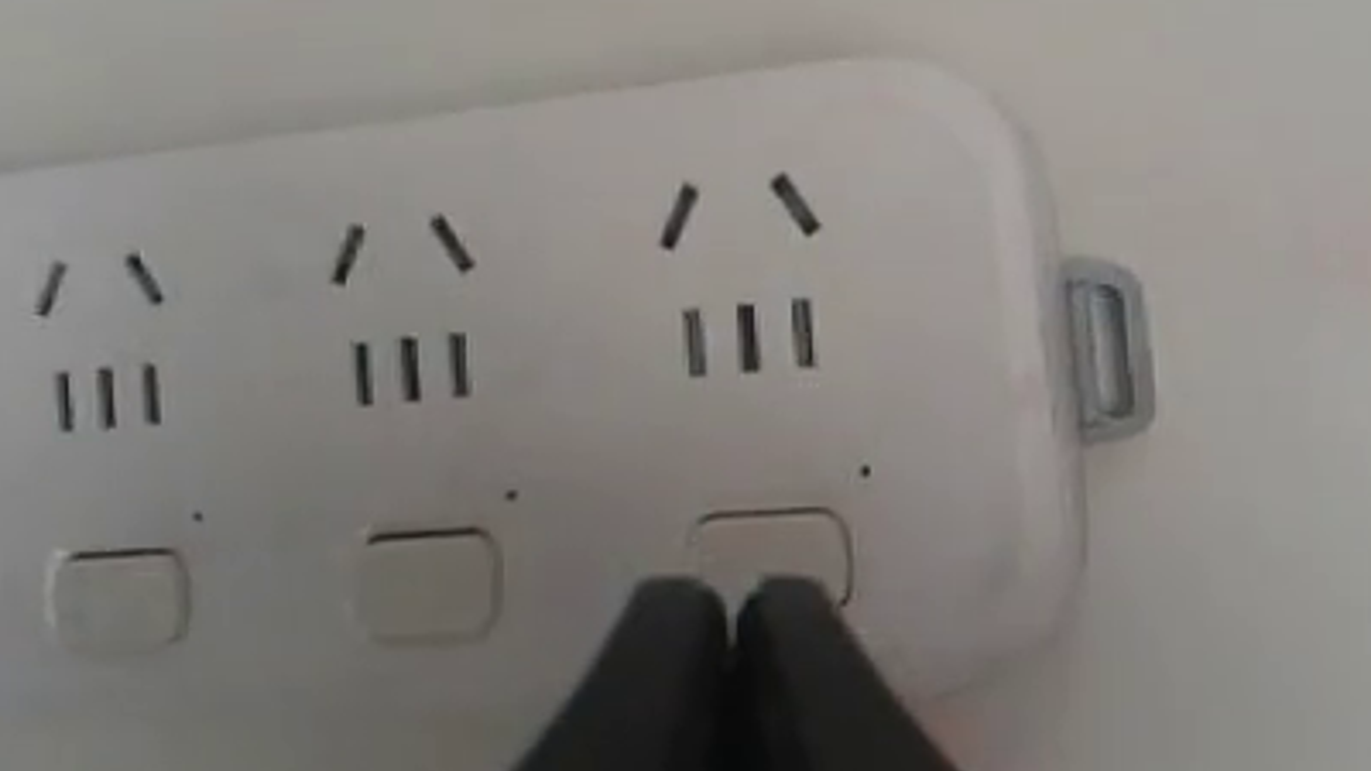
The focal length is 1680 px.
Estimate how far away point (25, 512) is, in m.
0.212
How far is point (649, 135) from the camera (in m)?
0.192
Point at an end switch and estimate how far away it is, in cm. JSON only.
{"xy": [796, 543], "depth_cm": 18.5}
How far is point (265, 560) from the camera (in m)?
0.203
